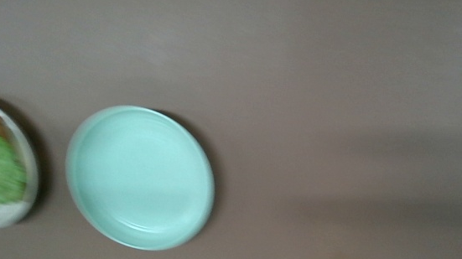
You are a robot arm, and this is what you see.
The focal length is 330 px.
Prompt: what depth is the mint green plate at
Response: 44.9 centimeters

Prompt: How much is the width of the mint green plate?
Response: 20.5 centimeters

